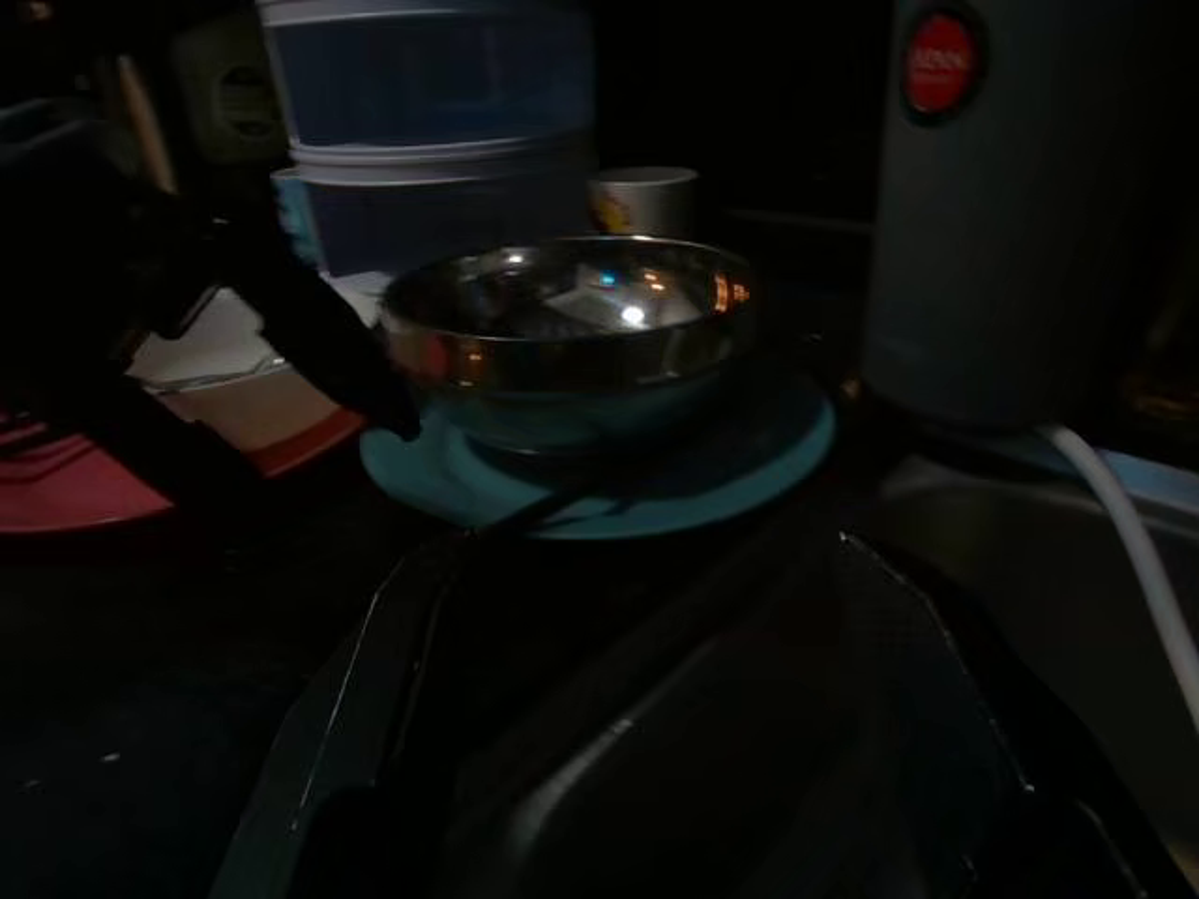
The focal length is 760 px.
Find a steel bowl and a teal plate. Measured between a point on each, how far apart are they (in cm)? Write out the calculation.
Steel bowl: at (555, 373), depth: about 27.9 cm
Teal plate: at (772, 439), depth: about 33.5 cm
Difference in the image plane: about 9.6 cm
Depth difference = 33.5 - 27.9 = 5.6 cm
Straight-line distance = sqrt(difference in the image plane^2 + depth difference^2) = sqrt(9.6^2 + 5.6^2) = 11.1 cm
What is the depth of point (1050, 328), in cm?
32.5
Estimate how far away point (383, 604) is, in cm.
8.4
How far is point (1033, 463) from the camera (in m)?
0.359
